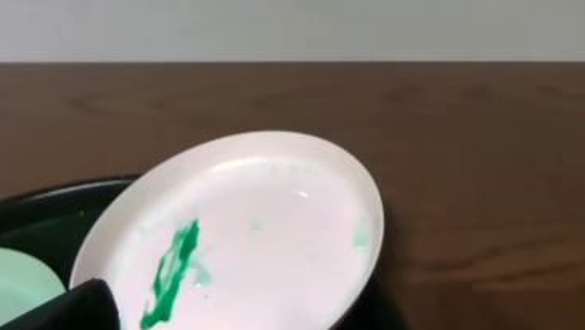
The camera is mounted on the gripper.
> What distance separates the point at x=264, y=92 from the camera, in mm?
549 mm
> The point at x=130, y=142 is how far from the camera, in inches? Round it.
19 in
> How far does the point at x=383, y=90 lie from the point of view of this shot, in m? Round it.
0.53 m
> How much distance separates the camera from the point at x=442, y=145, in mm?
440 mm
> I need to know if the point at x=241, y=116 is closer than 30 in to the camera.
Yes
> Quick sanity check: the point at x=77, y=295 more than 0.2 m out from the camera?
No
